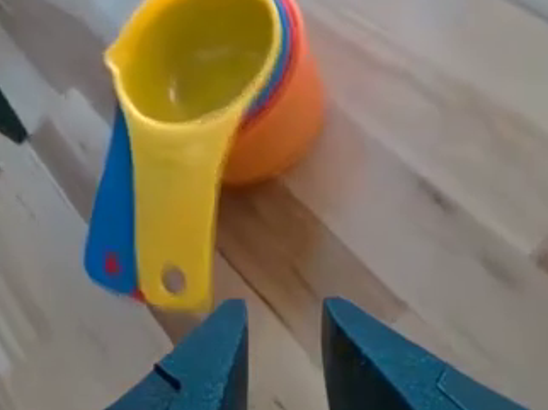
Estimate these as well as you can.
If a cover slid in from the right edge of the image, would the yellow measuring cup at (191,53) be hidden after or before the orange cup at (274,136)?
After
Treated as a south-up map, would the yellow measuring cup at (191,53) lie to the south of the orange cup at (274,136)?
Yes
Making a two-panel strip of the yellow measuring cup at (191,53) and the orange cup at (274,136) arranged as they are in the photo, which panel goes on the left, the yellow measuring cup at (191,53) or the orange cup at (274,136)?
The yellow measuring cup
